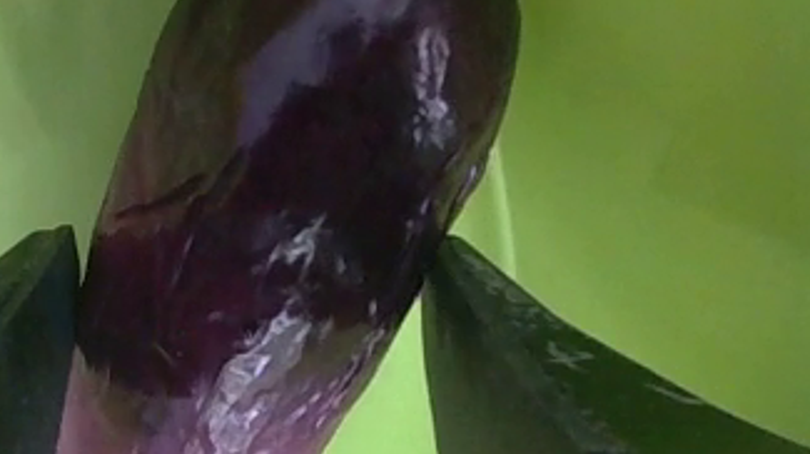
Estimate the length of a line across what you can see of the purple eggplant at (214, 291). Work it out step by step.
Actual size ~ 3.8 cm
Edge pixels: (91, 249), (386, 351)
Apparent size = sqrt((386 - 91)**2 + (351 - 249)**2) = 312 px
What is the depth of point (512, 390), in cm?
9.7
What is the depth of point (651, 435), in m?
0.078
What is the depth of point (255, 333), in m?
0.123
